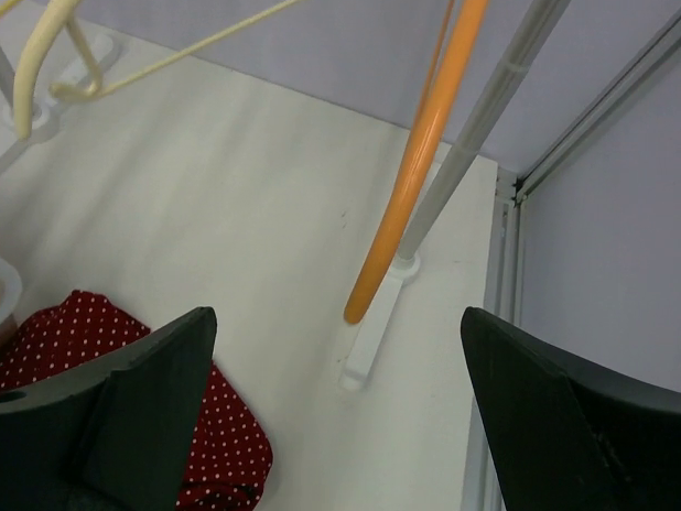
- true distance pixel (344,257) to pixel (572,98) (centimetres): 39.0
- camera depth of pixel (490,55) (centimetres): 57.6
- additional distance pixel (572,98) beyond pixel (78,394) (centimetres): 52.5
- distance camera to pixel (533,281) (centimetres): 65.2
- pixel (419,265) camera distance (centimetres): 58.1
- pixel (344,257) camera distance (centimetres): 59.6
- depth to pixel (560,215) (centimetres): 63.4
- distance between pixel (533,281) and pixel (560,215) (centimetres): 10.5
